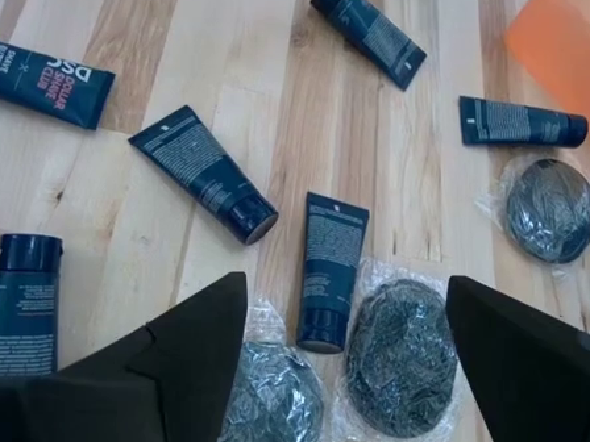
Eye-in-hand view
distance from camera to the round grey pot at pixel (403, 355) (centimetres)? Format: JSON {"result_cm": 26.5}
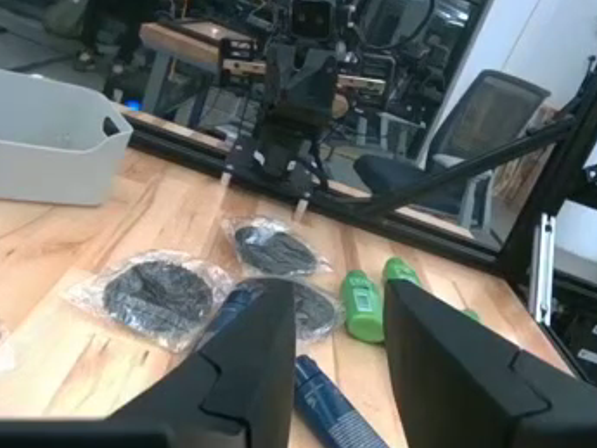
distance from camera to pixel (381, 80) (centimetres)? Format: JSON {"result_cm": 57.2}
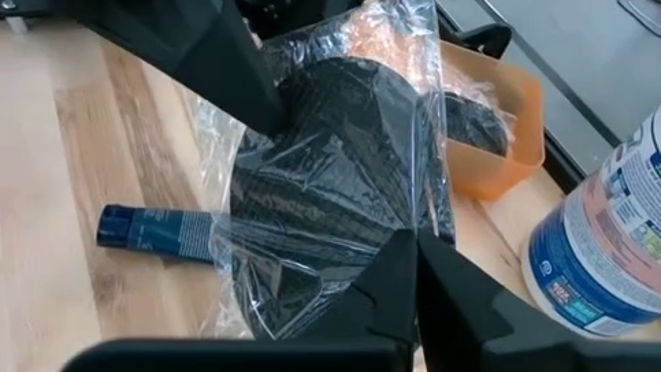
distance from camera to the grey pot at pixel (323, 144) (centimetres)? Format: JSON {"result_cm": 14.3}
